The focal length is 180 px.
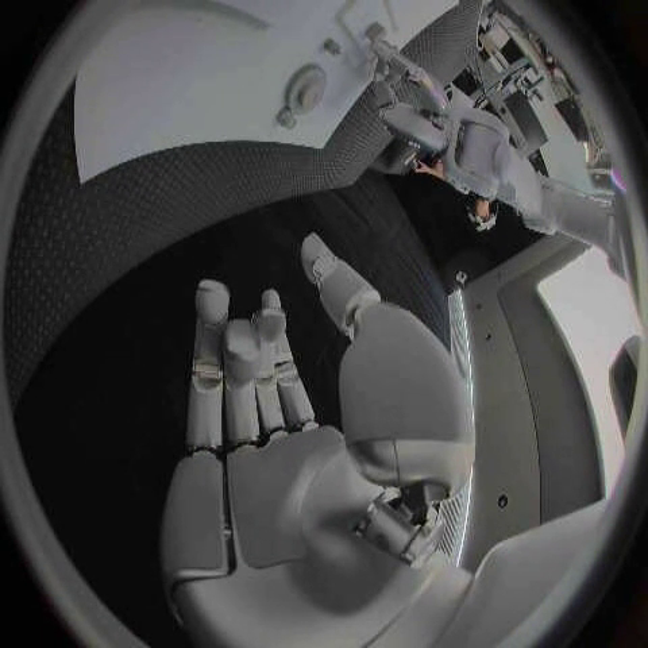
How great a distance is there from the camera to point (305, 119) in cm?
21.5

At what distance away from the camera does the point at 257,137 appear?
0.606ft

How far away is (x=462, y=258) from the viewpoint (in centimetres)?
316.1

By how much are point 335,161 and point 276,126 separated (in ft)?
0.961

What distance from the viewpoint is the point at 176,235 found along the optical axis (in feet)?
0.674

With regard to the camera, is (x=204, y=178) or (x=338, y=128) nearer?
(x=204, y=178)

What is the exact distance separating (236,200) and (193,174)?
114 mm

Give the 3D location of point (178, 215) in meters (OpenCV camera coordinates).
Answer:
(-0.186, -0.116, 0.184)

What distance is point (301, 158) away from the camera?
308 mm

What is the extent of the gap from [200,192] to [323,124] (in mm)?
230

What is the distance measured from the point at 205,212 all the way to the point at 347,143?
0.368m

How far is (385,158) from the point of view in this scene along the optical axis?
1.194 metres

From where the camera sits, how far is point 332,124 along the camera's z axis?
268mm

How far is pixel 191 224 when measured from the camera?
0.218m

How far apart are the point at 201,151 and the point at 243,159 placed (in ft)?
0.243

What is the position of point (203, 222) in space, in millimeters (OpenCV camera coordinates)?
(-184, -130, 239)

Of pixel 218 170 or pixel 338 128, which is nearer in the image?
pixel 218 170

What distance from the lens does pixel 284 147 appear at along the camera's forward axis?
245mm

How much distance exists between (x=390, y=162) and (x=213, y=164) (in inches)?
60.41

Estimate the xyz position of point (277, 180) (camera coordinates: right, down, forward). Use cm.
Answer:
(-8.2, -22.9, 31.5)
